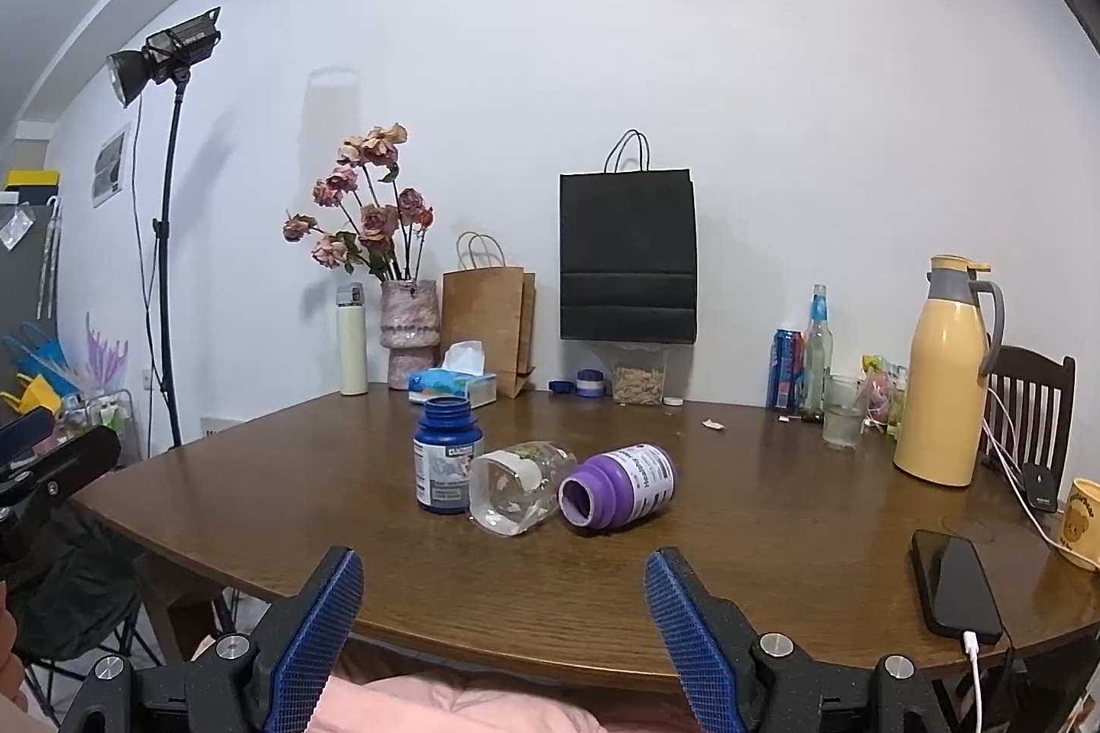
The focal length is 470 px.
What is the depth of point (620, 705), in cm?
26.4
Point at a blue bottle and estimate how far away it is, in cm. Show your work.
Position in the image: (449, 435)
Edges: (448, 397), (448, 514)
Span in pixels = 514 - 397 = 117 px
Physical span ~ 10.6 cm
Distance from the camera = focal length * physical span / span in pixels = 470 * 10.6 / 117 = 42.6 cm
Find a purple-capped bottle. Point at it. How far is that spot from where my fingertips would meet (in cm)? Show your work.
Where the fingertips would meet: at (507, 555), depth ~ 12.9 cm
Purple-capped bottle: at (619, 487), depth ~ 37.0 cm
Forward = object depth - fingertip depth = 37.0 - 12.9 = 24.1 cm
Right of the fingertips ~ 9.2 cm
Down from the fingertips ~ 1.3 cm
Distance = sqrt(forward**2 + right**2 + down**2) = sqrt(24.1**2 + 9.2**2 + 1.3**2) = 25.8 cm
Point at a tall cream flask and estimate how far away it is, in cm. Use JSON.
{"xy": [352, 318], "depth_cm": 93.3}
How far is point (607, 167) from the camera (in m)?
0.875
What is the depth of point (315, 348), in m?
1.207
